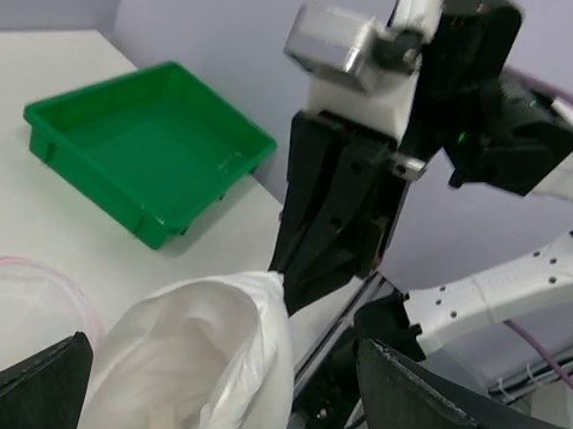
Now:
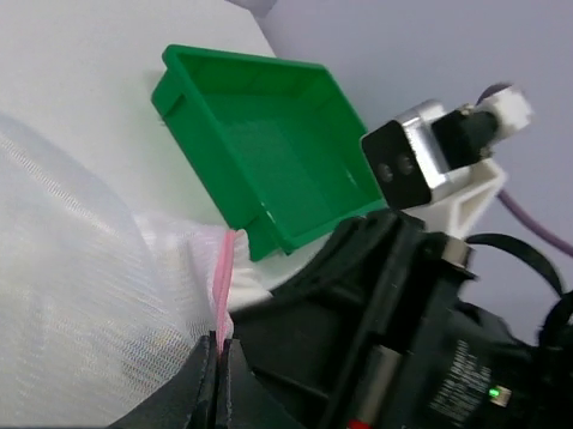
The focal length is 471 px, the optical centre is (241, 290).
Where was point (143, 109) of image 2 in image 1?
[25, 160]
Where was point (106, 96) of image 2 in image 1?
out of view
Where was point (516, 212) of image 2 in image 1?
hidden
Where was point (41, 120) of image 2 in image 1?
out of view
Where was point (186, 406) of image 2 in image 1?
on the gripper
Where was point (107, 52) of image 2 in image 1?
out of view
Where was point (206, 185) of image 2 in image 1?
[97, 204]
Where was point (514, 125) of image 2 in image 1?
moved
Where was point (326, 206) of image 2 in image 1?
[211, 180]
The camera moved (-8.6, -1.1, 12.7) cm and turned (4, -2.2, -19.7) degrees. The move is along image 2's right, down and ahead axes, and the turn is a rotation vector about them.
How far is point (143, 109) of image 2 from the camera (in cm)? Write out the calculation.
Match in image 1: (25, 160)
Lens distortion: small
Without the rotation = (25, 160) rotated by (-4, 2.2, 19.7) degrees = (99, 136)
Disparity in x = 99 − 143 = -44 px
Pixels from centre = 99 − 241 = -142 px
Depth = (focal length × move right − pixels from centre × move ahead) / disparity = (471 × (-8.6) − (-142) × 12.7) / (-44) = (-4050.6 − (-1803.4)) / (-44) = -2247.2 / (-44) = 51.1 cm
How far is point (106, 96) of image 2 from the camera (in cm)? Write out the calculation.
Match in image 1: out of view, so can't triangulate
Depth ≈ 47.3 cm
